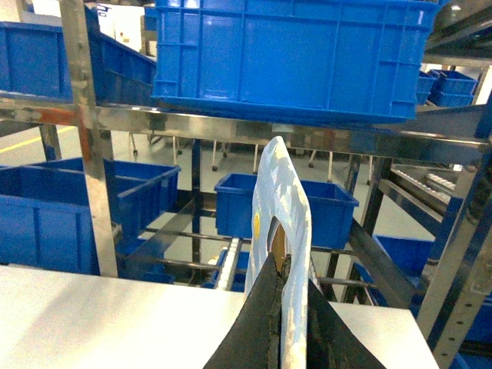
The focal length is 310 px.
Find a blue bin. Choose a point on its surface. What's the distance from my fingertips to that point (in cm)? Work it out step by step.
Where the fingertips would meet: at (280, 260), depth ≈ 10.1 cm
Blue bin: at (275, 61), depth ≈ 44.1 cm
Ahead = object depth - fingertip depth = 44.1 - 10.1 = 34.0 cm
Right of the fingertips ≈ 2.3 cm
Down from the fingertips ≈ -20.9 cm
Straight-line distance = √(ahead² + right² + down²) = √(34.0² + 2.3² + (-20.9)²) = 40.0 cm
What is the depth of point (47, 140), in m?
1.349
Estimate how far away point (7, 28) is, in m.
0.753
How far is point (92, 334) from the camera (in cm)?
50.9
